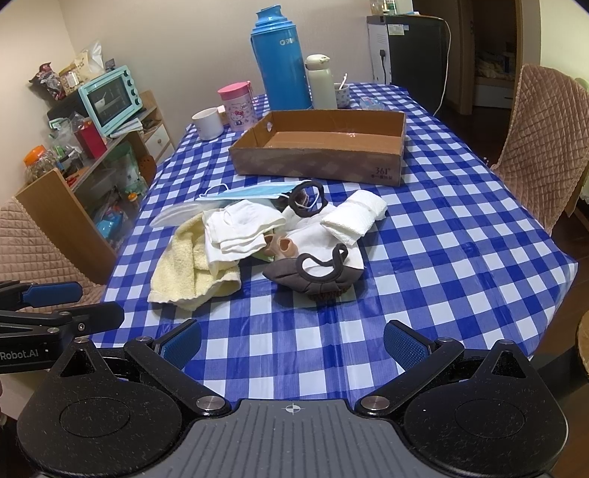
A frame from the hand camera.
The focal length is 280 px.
Q: distance camera the spot at pixel (180, 231)
No need to be exact. Tell me briefly.
A: About 16 inches from the camera.
Q: What's the additional depth of the spot at pixel (479, 122) compared with the spot at pixel (92, 223)? No need to be exact. Tell me briefly.
A: 54 inches farther.
Q: the depth at the spot at pixel (60, 258)? No need to be exact. Answer in a sentence.
A: I'd say 31 inches.
Q: I'm wondering how far the spot at pixel (204, 267) is from the spot at pixel (180, 231). No need to be exact. Tell me briefly.
A: 3 inches or so.
Q: the spot at pixel (204, 267) further than 30 inches from cam
(yes/no)
A: no
